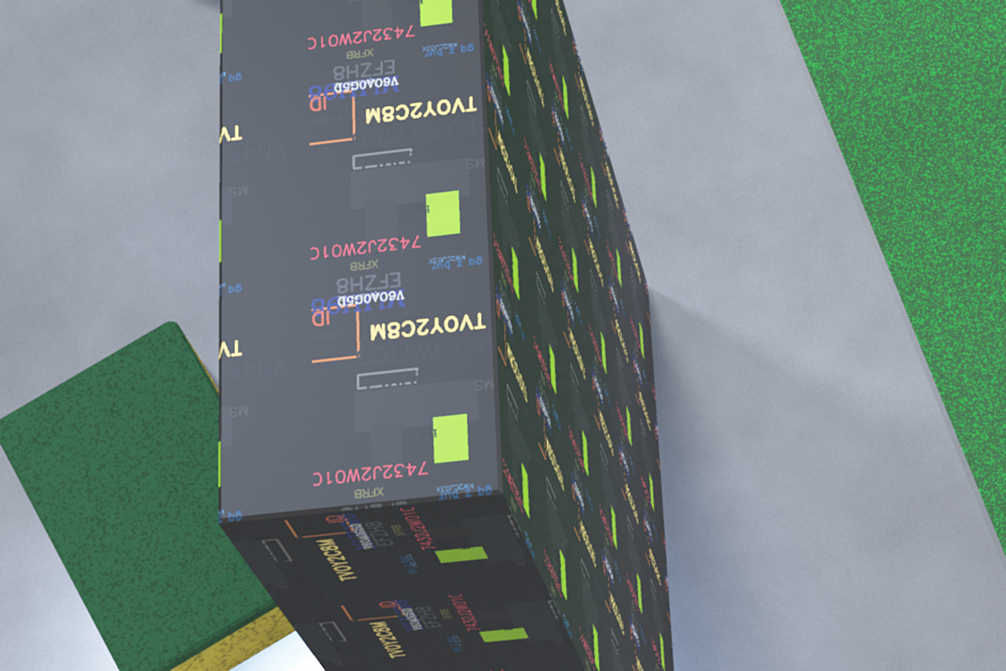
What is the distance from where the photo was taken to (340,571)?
60.6cm

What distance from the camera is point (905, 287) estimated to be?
5.836 ft

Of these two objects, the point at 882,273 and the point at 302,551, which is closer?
the point at 302,551

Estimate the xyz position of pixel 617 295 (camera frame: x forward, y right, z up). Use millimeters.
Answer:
(836, 33, 11)

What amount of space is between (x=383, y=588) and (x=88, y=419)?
0.322 meters

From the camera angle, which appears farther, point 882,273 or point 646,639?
point 882,273

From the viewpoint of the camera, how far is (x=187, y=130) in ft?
3.257

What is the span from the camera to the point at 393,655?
0.655m

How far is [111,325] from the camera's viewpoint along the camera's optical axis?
966 millimetres

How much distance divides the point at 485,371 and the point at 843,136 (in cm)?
127.3

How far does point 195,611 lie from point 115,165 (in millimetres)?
182

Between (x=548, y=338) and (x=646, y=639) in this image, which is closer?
(x=548, y=338)

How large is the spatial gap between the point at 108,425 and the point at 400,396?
0.349 m

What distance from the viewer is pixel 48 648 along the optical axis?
36.23 inches

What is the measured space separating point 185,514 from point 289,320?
0.313 meters

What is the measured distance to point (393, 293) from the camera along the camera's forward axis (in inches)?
23.38

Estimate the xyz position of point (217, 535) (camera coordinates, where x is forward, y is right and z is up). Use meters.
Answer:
(0.894, -0.088, -0.061)

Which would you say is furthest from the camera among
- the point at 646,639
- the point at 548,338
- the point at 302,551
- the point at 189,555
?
the point at 189,555

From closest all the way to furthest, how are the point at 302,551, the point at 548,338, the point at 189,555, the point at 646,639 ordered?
1. the point at 302,551
2. the point at 548,338
3. the point at 646,639
4. the point at 189,555

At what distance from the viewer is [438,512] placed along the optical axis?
579mm

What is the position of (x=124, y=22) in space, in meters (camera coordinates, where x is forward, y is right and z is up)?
(1.016, -0.132, 0.109)

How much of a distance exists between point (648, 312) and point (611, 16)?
11.5 centimetres

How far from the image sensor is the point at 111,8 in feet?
3.344
